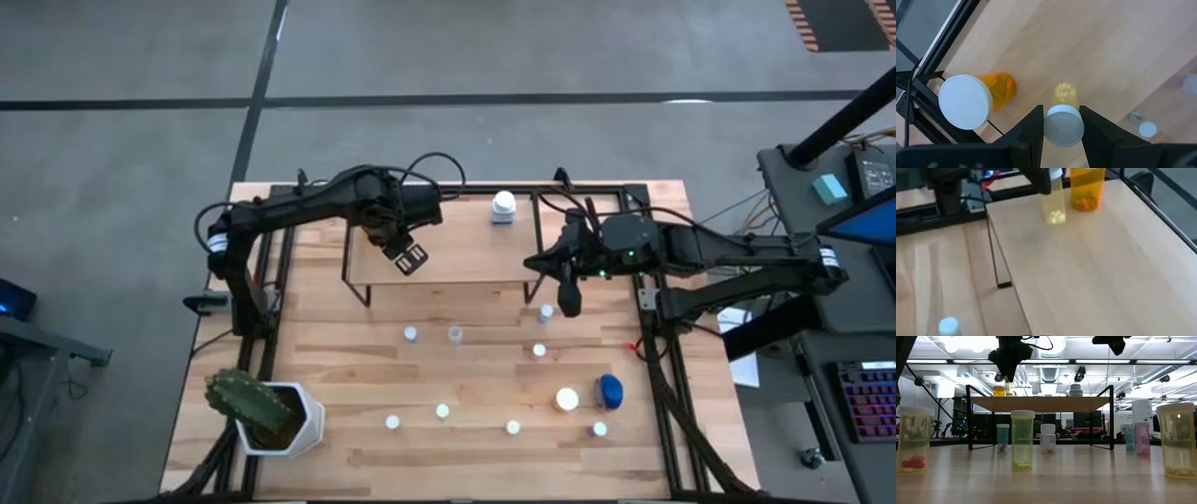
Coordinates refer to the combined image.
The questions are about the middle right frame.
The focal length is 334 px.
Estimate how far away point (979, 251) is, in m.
0.619
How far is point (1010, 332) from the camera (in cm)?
48.1
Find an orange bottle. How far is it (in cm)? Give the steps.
Location: (1088, 178)
Edges: (1069, 178), (1103, 178)
Size in the image = 1103 - 1069 = 34 px
Real size ≈ 3.9 cm
Distance from the camera = focal length × real size / size in the image = 334 × 3.9 / 34 = 38.3 cm
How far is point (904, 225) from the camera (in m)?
0.666
